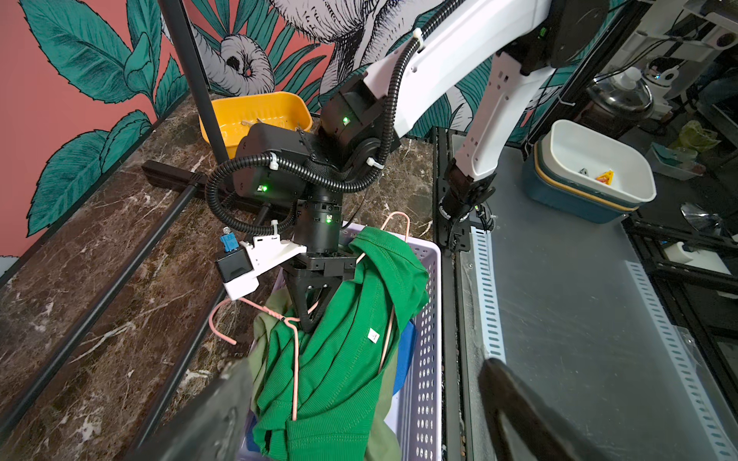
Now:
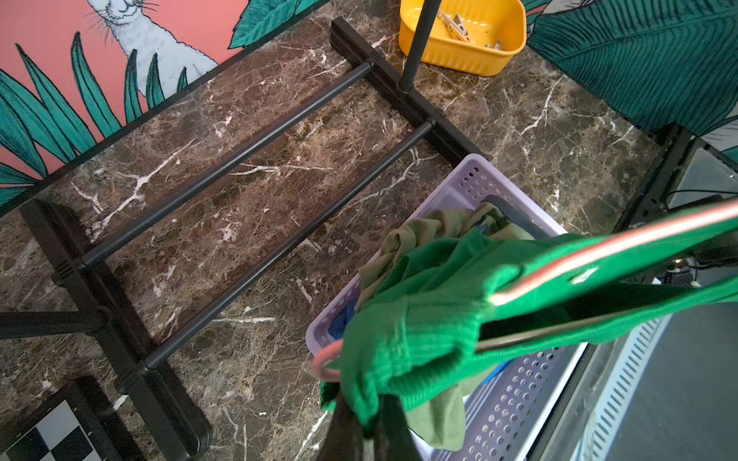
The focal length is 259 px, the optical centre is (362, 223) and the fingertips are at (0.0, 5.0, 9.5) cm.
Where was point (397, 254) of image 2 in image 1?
[268, 333]
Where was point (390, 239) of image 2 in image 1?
[258, 322]
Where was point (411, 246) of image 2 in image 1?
[276, 321]
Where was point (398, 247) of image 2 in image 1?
[265, 328]
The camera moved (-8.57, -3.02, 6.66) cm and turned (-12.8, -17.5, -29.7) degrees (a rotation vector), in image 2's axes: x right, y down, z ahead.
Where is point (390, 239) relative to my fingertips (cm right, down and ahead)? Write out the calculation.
Match in image 1: (258, 322)
Lens distortion: small
With the camera's turn undone = (258, 322) rotated by (12.8, 17.5, 29.7) degrees = (325, 219)
Disparity in x = 325 - 390 = -65 px
Pixels from centre = 325 - 362 = -37 px
Depth = (focal length * move right - pixels from centre * move ahead) / disparity = (259 * (-8.57) - (-37) * 6.66) / (-65) = (-2219.63 - (-246.42)) / (-65) = -1973.21 / (-65) = 30.4 cm
Right of the camera: about 3.2 cm
Down from the camera: about 1.7 cm
Offset = (right, down, depth) - fingertips = (3.2, 1.7, 30.4) - (0.0, 5.0, 9.5) = (3.2, -3.3, 20.9) cm
Would closing now pinch that exact spot? no
